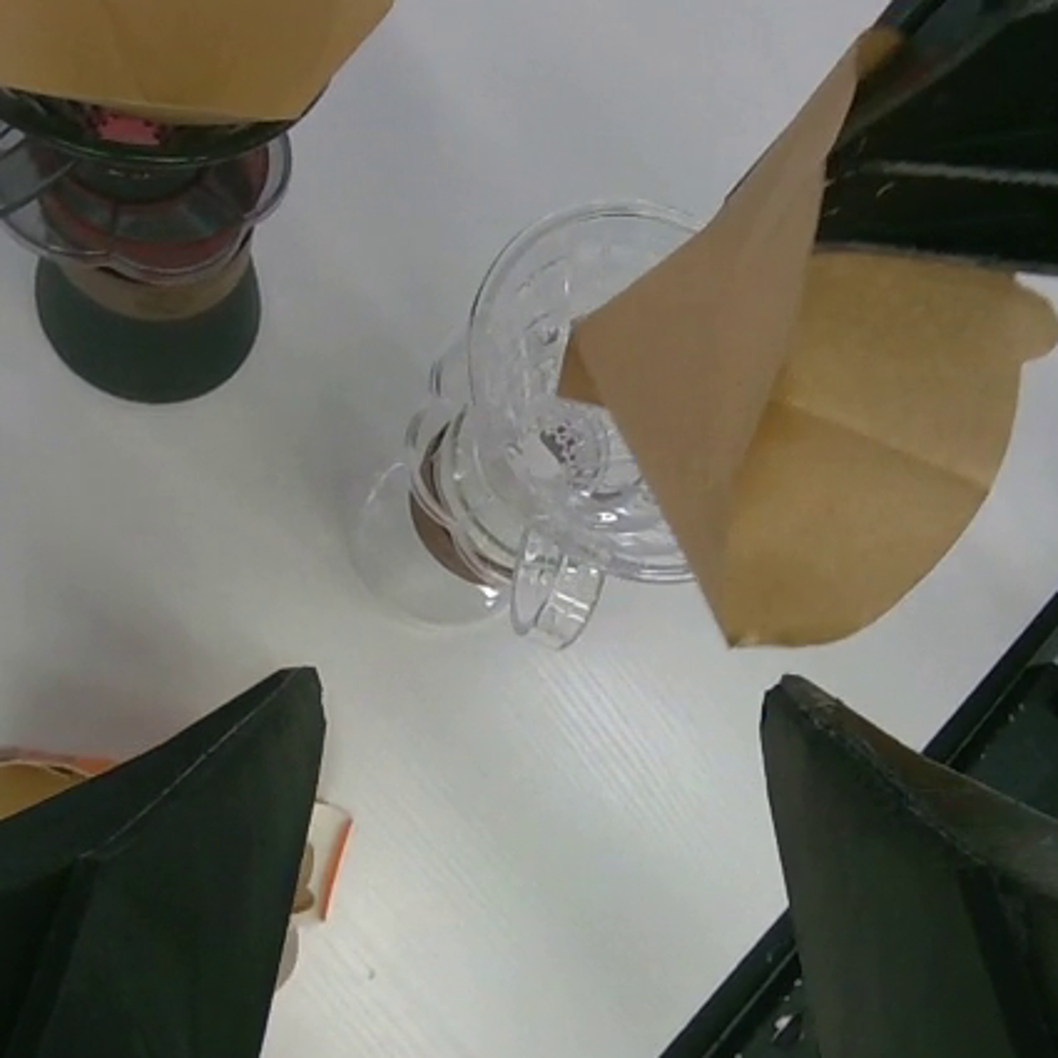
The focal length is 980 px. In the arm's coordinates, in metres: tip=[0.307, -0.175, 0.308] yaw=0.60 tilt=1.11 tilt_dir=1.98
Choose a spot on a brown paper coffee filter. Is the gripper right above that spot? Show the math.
Brown paper coffee filter: at (200, 51)
Where the gripper would land: (310, 754)
Offset right in the picture ≈ -0.059 m
Offset up in the picture ≈ 0.148 m
Picture right, in the arm's axes = (cos(yaw), sin(yaw)) = (cos(0.60), sin(0.60)) = (0.825, 0.565)
Picture up, in the arm's axes = (-sin(yaw), cos(yaw)) = (-0.565, 0.825)
Move = offset right × picture right + offset up × picture up = -0.059 × (0.825, 0.565) + 0.148 × (-0.565, 0.825) = (-0.132, 0.089) m
Target = tip + move = (0.307, -0.175) + (-0.132, 0.089) = (0.175, -0.086) m
Distance to move = √((-0.132)² + 0.089²) = 0.159 m
Lined up (within 0.02 m)? 0.159 ≥ 0.02, so no
